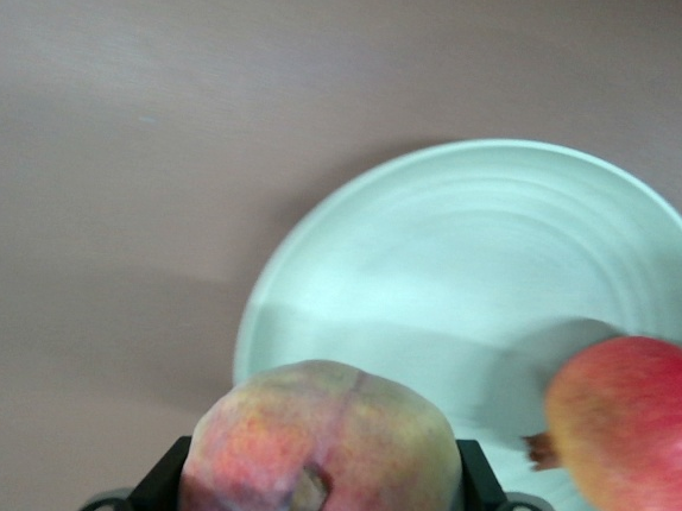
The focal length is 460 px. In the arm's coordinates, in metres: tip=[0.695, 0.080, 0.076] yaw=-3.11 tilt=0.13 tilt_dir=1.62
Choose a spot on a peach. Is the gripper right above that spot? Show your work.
Peach: at (323, 466)
Going straight down, the gripper lands at: (339, 369)
Offset right in the picture ~ 0.001 m
Offset up in the picture ~ 0.027 m, ignoring height (the point only appears below the landing spot because of the viewpoint)
Picture right, in the arm's axes = (cos(yaw), sin(yaw)) = (cos(-3.11), sin(-3.11)) = (-1.000, -0.032)
Picture up, in the arm's axes = (-sin(yaw), cos(yaw)) = (0.032, -1.000)
Move = offset right * picture right + offset up * picture up = 0.001 * (-1.000, -0.032) + 0.027 * (0.032, -1.000) = (0.000, -0.027) m
Goal = tip + move = (0.695, 0.080) + (0.000, -0.027) = (0.695, 0.053) m
Length of the move = sqrt(0.000**2 + (-0.027)**2) = 0.027 m
Lined up (within 0.02 m)? 0.027 >= 0.02, so no
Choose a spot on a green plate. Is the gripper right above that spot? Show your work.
Green plate: at (478, 271)
Going straight down, the gripper lands at: (339, 369)
Offset right in the picture ~ 0.068 m
Offset up in the picture ~ 0.050 m
Picture right, in the arm's axes = (cos(yaw), sin(yaw)) = (cos(-3.11), sin(-3.11)) = (-1.000, -0.032)
Picture up, in the arm's axes = (-sin(yaw), cos(yaw)) = (0.032, -1.000)
Move = offset right * picture right + offset up * picture up = 0.068 * (-1.000, -0.032) + 0.050 * (0.032, -1.000) = (-0.066, -0.052) m
Goal = tip + move = (0.695, 0.080) + (-0.066, -0.052) = (0.629, 0.028) m
Length of the move = sqrt((-0.066)**2 + (-0.052)**2) = 0.084 m
Lined up (within 0.02 m)? 0.084 >= 0.02, so no
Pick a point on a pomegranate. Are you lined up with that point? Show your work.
Pomegranate: at (645, 430)
Going straight down, the gripper lands at: (339, 369)
Offset right in the picture ~ 0.118 m
Offset up in the picture ~ 0.001 m
Picture right, in the arm's axes = (cos(yaw), sin(yaw)) = (cos(-3.11), sin(-3.11)) = (-1.000, -0.032)
Picture up, in the arm's axes = (-sin(yaw), cos(yaw)) = (0.032, -1.000)
Move = offset right * picture right + offset up * picture up = 0.118 * (-1.000, -0.032) + 0.001 * (0.032, -1.000) = (-0.118, -0.005) m
Goal = tip + move = (0.695, 0.080) + (-0.118, -0.005) = (0.577, 0.075) m
Length of the move = sqrt((-0.118)**2 + (-0.005)**2) = 0.118 m
Lined up (within 0.02 m)? 0.118 >= 0.02, so no
